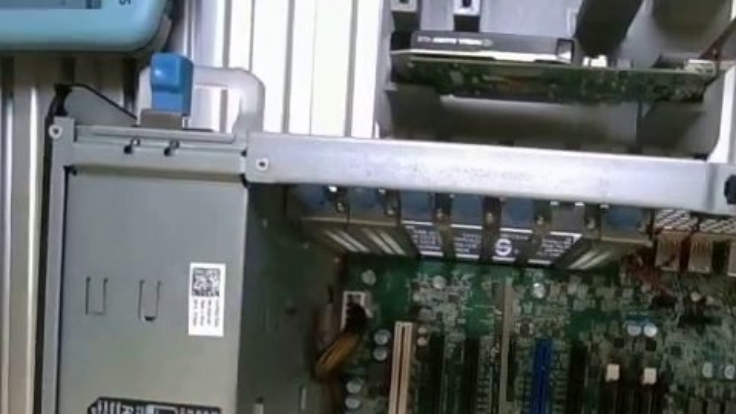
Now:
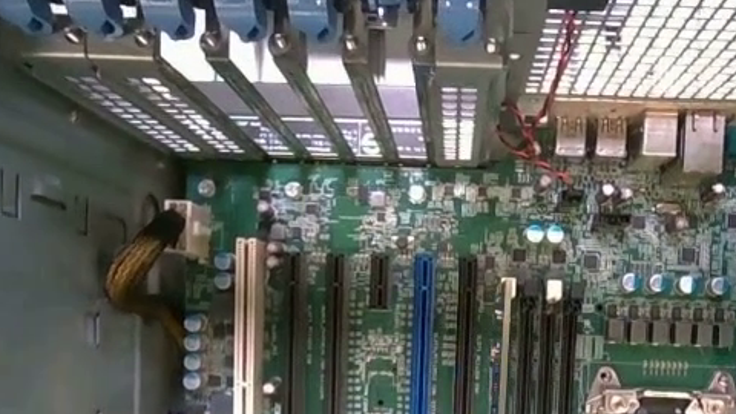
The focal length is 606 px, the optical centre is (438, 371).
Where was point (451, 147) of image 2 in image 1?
[577, 263]
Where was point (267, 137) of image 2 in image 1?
[429, 245]
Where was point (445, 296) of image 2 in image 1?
[556, 373]
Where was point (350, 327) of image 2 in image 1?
[479, 394]
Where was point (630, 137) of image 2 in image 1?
[717, 258]
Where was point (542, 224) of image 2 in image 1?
[639, 321]
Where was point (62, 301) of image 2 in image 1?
[291, 382]
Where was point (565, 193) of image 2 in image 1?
[659, 297]
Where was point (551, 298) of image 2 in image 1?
[646, 382]
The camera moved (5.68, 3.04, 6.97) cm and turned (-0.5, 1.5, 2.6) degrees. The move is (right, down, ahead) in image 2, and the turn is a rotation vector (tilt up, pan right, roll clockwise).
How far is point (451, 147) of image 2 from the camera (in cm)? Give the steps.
In image 1: (577, 263)
Lens distortion: small
With the camera's turn undone = (577, 263) rotated by (0.5, -1.5, -2.6) degrees = (555, 252)
Shift in y = 252 − 147 = 105 px
Pixels from centre = 252 − 371 = -119 px
Depth = (focal length × move down − pixels from centre × move ahead) / shift = (606 × 3.04 − (-119) × 6.97) / 105 = (1842.24 − (-829.43)) / 105 = 2671.67 / 105 = 25.4 cm
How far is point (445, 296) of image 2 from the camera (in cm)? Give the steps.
In image 1: (556, 373)
Lens distortion: small
With the camera's turn undone = (556, 373) rotated by (0.5, -1.5, -2.6) degrees = (539, 363)
Shift in x = 539 − 445 = 94 px
Pixels from centre = 539 − 438 = 101 px
Depth = (focal length × move right − pixels from centre × move ahead) / shift = (606 × 5.68 − 101 × 6.97) / 94 = (3442.08 − 703.97) / 94 = 2738.11 / 94 = 29.1 cm
